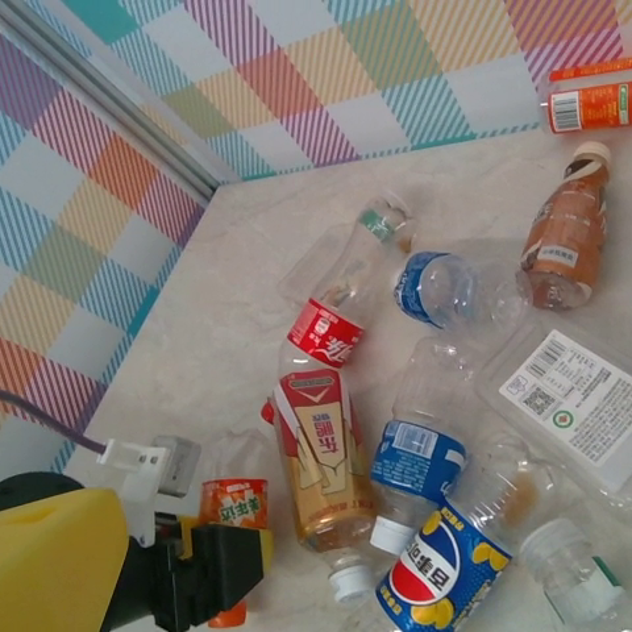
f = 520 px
Prompt: What is the depth gap between the gripper fingertips and the white barcode label @ (415, 440), along the approach direction only? No need to be exact.
Response: 23 cm

Prompt: How far ahead of your fingertips is the white cap @ (350, 582), counting only the way the gripper faces? No need to be exact.
Response: 18 cm

Prompt: The white cap @ (350, 582) is the target. How far do I shift sideways and vertically to align? No need to be exact.
Response: left by 2 cm and down by 26 cm

